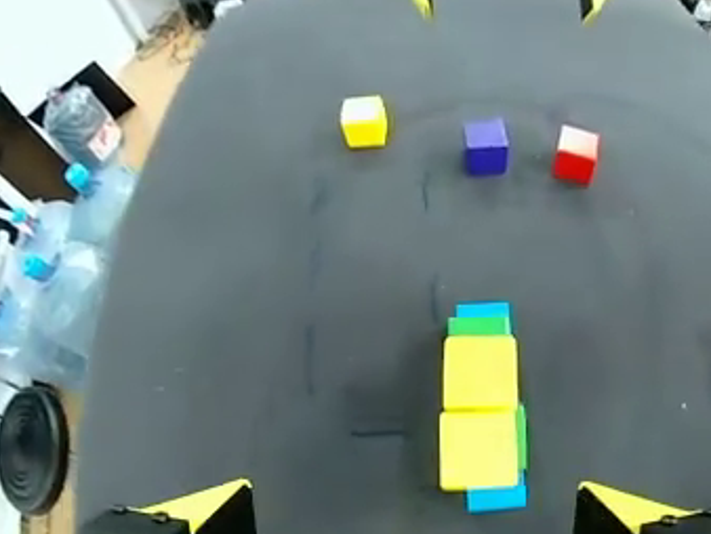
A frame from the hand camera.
Quick one: the yellow cube at pixel (478, 442) narrower than 4.3 cm? (yes/no)

Yes

what move in the camera's directions, left/right, up/down and forward/back, gets the red cube at pixel (575, 154) to where the yellow cube at pixel (478, 442) is?

Left by 9.2 cm, down by 17.1 cm and back by 12.0 cm

